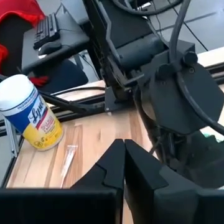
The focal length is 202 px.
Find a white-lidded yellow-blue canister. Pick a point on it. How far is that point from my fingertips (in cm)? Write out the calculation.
Where the fingertips would meet: pixel (124, 147), depth ≈ 10.9 cm
White-lidded yellow-blue canister: pixel (30, 112), depth ≈ 51.6 cm
Ahead = object depth − fingertip depth = 51.6 − 10.9 = 40.7 cm
Right of the fingertips ≈ -20.1 cm
Down from the fingertips ≈ -1.9 cm
Total distance = √(ahead² + right² + down²) = √(40.7² + (-20.1)² + (-1.9)²) = 45.4 cm
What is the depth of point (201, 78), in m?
0.177
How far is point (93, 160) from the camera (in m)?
0.524
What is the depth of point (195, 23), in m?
2.569
